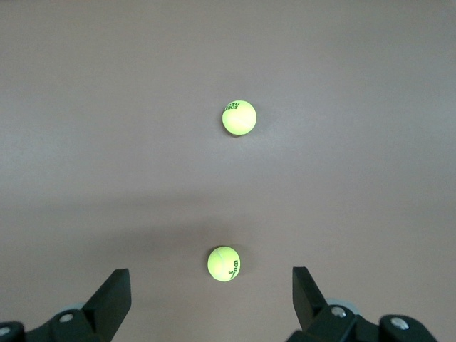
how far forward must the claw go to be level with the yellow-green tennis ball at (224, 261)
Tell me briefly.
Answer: About 34.6 cm, forward only.
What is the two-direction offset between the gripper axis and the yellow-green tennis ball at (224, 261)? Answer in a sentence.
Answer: Move the gripper 0.3 cm right and 15.2 cm down.
